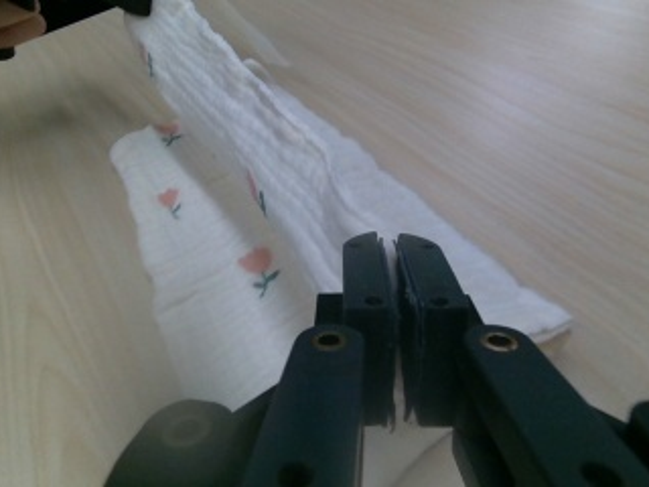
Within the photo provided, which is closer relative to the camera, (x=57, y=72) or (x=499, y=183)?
(x=499, y=183)

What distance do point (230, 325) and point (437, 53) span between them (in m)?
0.254

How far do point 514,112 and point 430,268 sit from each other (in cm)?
22.3

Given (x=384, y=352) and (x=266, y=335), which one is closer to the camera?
(x=384, y=352)

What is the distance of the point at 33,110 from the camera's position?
14.87 inches

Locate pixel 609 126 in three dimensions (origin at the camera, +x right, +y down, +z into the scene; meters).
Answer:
(0.166, -0.068, 0.246)

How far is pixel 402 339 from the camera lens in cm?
8.5

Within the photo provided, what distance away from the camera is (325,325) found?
2.91 inches

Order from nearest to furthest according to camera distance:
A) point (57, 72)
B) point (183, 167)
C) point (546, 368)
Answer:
point (546, 368)
point (183, 167)
point (57, 72)

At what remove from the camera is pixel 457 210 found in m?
0.226

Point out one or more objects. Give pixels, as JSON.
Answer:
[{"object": "cloth", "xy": [256, 191]}]

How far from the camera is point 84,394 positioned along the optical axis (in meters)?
0.196

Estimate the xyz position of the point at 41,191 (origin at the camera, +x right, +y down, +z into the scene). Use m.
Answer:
(-0.185, -0.034, 0.298)

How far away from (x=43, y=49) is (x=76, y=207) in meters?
0.288

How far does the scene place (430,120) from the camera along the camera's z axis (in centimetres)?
27.8

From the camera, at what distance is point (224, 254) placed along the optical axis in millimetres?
233

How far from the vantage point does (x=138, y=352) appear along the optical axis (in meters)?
0.205

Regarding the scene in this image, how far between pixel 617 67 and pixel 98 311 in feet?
1.139
